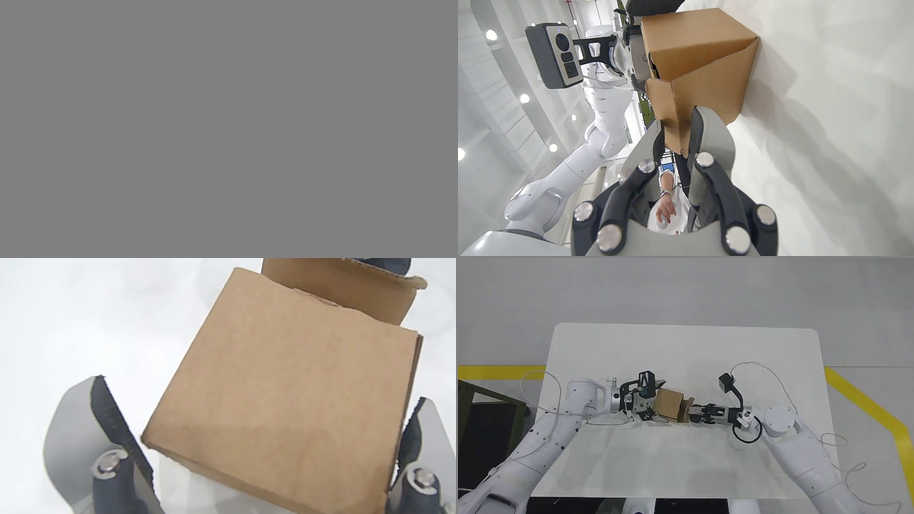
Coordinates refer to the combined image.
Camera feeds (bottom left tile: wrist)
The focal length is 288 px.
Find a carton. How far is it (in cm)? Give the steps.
Location: (289, 389)
Edge pixels: (198, 331), (404, 413)
Size in pixels = sqrt((404 - 198)**2 + (413 - 331)**2) = 222 px
Physical size ~ 8.4 cm
Distance from the camera = focal length * physical size / size in pixels = 288 * 8.4 / 222 = 10.9 cm
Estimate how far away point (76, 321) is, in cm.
19.4
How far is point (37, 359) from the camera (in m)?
0.181
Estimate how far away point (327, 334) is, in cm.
11.3
